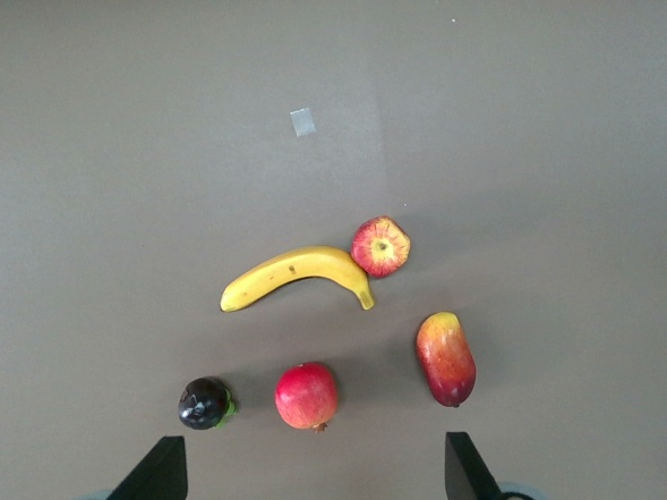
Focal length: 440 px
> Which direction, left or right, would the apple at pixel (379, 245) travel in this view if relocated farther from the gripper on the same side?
Right
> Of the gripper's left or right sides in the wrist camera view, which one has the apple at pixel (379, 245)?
Right
